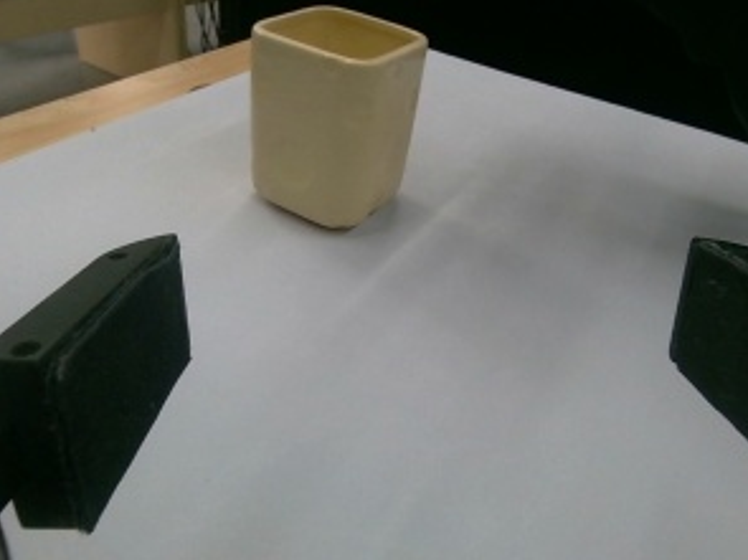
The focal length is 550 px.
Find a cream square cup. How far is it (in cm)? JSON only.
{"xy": [335, 117], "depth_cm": 29.7}
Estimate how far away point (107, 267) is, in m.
0.08
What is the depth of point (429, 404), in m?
0.26
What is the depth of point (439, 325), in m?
0.30
